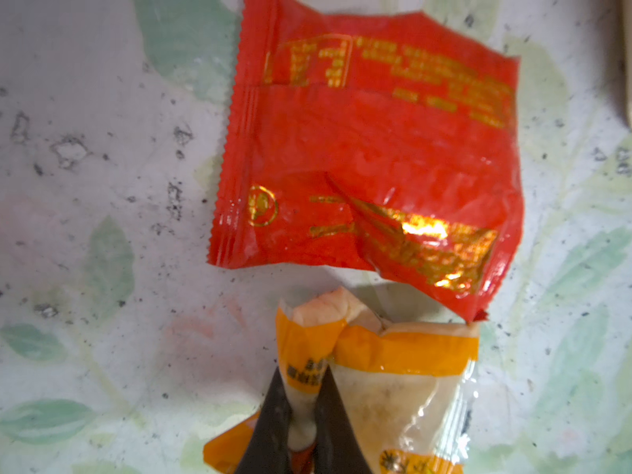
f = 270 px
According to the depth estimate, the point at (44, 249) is 9.0 cm from the camera.
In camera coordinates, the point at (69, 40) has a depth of 7.9 cm.
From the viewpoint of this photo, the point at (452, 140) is 7.4 cm away.
